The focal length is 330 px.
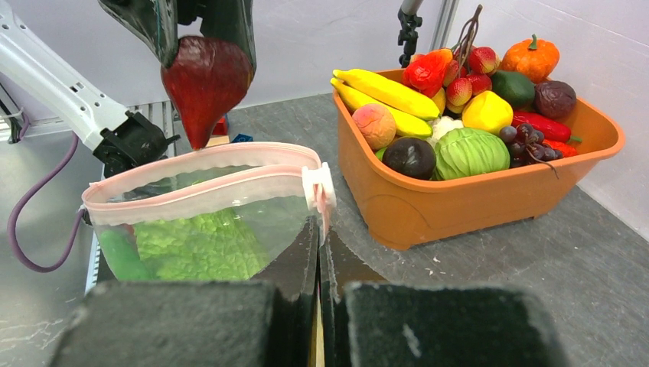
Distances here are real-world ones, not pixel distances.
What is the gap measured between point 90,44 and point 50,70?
0.978 ft

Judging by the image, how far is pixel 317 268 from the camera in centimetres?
9.4

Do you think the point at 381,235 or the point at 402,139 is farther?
the point at 381,235

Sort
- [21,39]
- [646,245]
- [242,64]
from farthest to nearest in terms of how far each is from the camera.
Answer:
[646,245], [21,39], [242,64]

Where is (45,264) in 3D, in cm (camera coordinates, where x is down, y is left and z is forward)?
(11.5, 39.7, 47.0)

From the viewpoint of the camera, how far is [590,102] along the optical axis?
1.958 ft

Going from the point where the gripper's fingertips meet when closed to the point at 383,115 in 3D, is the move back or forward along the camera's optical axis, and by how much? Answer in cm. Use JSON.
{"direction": "forward", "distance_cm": 29.9}

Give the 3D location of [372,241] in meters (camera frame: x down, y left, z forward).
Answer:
(0.089, -0.078, 0.520)

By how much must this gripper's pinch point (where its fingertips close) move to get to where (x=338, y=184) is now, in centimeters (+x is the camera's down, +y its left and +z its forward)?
(-1.7, -3.0, 45.4)

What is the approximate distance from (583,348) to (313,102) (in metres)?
0.661

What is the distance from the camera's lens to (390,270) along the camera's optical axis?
48.5cm

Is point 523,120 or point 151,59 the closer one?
point 523,120

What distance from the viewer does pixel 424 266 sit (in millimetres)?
490

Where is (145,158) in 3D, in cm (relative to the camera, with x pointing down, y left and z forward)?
(-3.7, 25.2, 46.9)

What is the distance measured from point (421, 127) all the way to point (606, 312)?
0.358 metres

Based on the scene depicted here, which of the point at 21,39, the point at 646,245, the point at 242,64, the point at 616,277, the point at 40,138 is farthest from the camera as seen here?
the point at 40,138

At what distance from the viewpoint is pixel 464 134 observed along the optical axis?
40.6 centimetres

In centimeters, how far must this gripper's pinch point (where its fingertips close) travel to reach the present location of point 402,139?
28.2

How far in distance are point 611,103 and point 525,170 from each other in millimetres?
332

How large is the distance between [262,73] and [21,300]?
2.050 feet

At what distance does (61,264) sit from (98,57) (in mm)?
434

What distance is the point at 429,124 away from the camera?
498 mm

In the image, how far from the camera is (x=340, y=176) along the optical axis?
0.620 m

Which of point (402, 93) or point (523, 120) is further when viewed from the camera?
point (523, 120)

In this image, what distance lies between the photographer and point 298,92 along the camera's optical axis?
88.2cm

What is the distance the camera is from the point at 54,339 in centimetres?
40.0

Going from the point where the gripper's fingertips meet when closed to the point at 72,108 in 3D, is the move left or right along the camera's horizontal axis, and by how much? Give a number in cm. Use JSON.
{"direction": "left", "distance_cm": 32.2}
